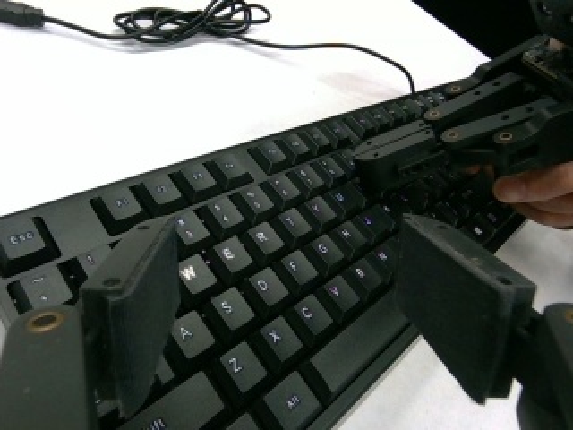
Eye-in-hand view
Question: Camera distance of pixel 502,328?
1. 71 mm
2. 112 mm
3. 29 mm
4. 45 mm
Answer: 1

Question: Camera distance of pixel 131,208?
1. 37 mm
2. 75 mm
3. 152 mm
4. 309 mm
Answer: 3

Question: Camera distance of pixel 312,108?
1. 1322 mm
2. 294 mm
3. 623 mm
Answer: 2

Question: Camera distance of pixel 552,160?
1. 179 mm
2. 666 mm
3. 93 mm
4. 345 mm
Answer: 1

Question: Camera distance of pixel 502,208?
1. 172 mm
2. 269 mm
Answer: 2

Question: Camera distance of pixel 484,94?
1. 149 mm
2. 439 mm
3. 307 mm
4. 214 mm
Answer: 4

